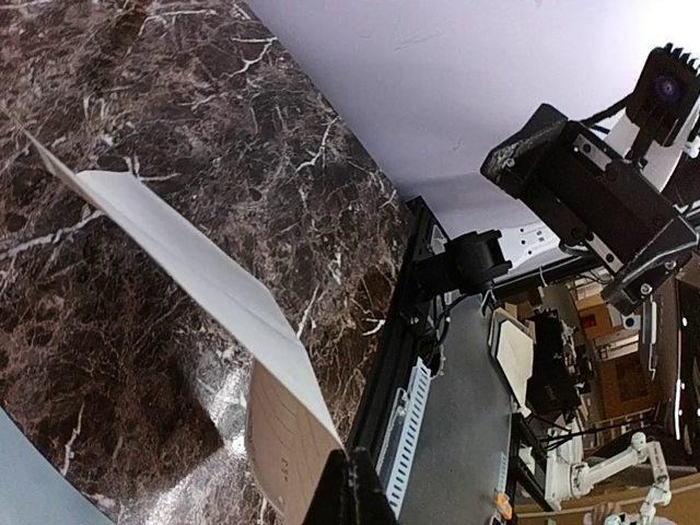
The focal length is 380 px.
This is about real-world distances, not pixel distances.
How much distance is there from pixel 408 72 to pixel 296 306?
1.498ft

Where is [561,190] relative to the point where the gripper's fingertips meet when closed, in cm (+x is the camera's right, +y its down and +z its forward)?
(13.9, -10.1, 11.8)

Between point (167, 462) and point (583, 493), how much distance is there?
42.26 inches

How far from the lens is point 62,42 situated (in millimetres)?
249

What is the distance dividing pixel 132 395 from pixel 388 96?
60.8cm

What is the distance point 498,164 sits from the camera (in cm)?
17.2

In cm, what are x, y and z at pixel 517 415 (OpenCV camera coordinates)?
(41.8, 35.6, 77.3)

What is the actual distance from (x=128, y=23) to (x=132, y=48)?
0.140 feet

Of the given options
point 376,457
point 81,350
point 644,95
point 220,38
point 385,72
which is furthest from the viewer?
point 385,72

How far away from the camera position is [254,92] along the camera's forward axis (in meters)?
0.45

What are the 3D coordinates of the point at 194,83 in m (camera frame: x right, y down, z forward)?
(-0.168, -0.206, 0.373)

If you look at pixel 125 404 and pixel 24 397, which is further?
pixel 125 404

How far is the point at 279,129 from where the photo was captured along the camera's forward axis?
0.47 meters

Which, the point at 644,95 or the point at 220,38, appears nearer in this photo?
the point at 644,95

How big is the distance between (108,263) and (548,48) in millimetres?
667

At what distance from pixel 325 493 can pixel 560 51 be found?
0.67 m

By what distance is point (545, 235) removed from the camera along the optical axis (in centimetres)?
49.0

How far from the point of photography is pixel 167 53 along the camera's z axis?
1.159 ft

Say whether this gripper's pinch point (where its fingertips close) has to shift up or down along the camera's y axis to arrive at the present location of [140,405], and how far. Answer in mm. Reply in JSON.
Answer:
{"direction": "down", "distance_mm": 48}

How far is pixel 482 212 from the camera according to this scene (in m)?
0.72

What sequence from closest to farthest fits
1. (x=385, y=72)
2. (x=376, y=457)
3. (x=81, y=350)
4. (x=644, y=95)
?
(x=644, y=95) < (x=81, y=350) < (x=376, y=457) < (x=385, y=72)

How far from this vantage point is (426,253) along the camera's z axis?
65.9 centimetres

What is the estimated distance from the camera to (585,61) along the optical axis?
46.8 centimetres

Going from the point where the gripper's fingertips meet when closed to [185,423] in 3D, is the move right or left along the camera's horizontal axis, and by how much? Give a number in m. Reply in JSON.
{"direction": "left", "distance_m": 0.122}

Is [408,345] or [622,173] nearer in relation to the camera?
[622,173]

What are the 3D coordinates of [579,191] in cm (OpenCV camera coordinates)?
(15.1, -4.6, 20.3)

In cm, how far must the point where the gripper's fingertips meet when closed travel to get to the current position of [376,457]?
35.3
